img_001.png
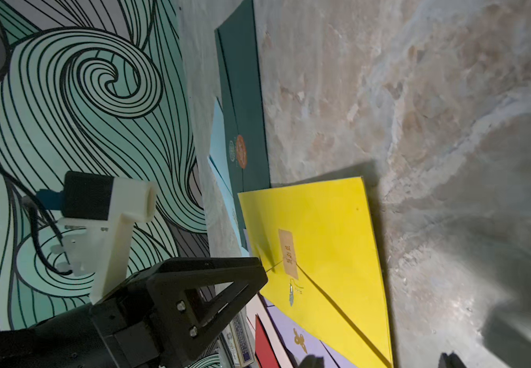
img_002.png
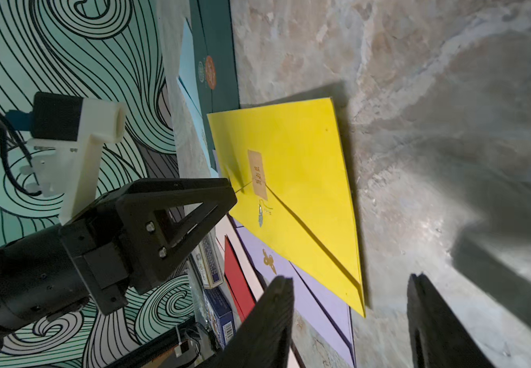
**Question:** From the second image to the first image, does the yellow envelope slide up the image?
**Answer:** No.

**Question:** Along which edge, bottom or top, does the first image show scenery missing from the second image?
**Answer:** Top.

